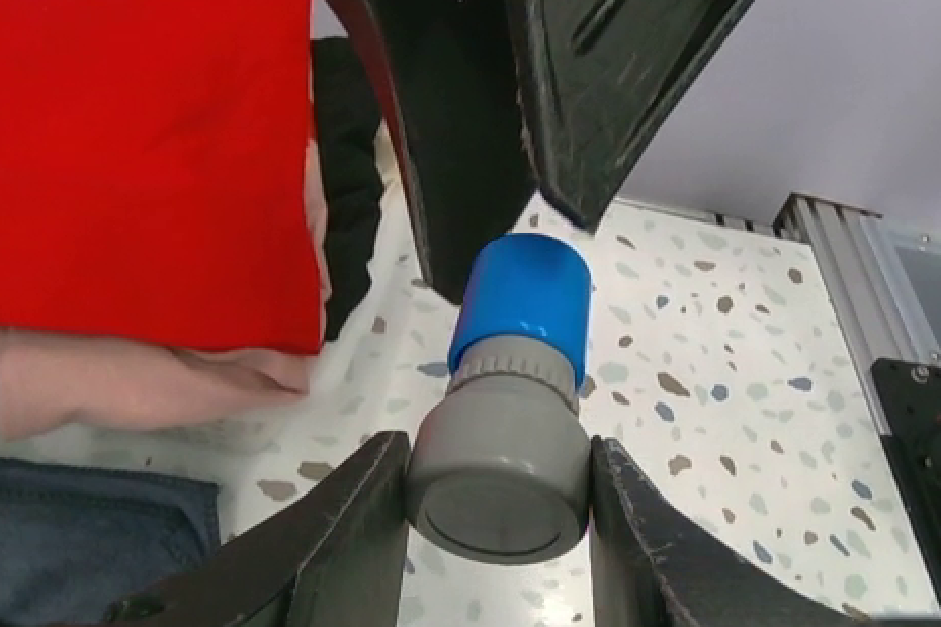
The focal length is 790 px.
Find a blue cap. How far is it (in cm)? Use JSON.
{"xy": [531, 282], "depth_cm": 16.0}
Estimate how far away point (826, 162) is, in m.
0.722
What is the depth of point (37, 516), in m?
0.368
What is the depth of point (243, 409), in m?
0.312
